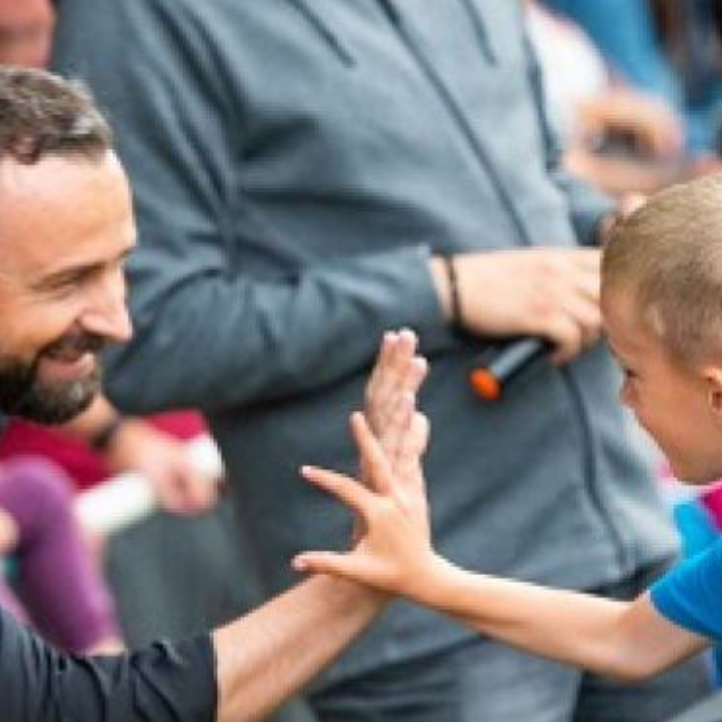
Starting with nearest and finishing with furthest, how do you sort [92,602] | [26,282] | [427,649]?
1. [26,282]
2. [427,649]
3. [92,602]

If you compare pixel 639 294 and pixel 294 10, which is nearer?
pixel 639 294

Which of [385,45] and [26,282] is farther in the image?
[385,45]

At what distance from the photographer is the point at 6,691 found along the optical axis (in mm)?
6220

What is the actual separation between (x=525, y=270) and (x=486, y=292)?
61mm

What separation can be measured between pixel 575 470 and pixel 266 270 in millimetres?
418

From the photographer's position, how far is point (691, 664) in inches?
322

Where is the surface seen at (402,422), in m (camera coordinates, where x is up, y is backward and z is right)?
(-0.06, -6.70, 0.04)

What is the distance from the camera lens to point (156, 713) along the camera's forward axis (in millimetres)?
6350

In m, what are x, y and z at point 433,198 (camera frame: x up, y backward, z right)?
(0.18, -7.75, 0.08)

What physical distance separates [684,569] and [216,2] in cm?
107

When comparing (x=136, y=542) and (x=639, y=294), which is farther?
(x=136, y=542)

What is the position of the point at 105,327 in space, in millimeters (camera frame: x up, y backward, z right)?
(32, -6488, -240)

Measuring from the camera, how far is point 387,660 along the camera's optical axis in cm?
762

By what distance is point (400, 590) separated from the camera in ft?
21.8

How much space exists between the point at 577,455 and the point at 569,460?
2 centimetres

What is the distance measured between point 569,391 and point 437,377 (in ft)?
0.66

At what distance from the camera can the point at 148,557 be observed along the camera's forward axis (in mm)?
10284

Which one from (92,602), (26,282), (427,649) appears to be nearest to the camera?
(26,282)

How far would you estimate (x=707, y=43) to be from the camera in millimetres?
13235

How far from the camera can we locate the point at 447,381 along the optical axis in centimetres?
773

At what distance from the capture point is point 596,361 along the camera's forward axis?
26.2 feet

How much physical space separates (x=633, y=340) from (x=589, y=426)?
4.78 feet
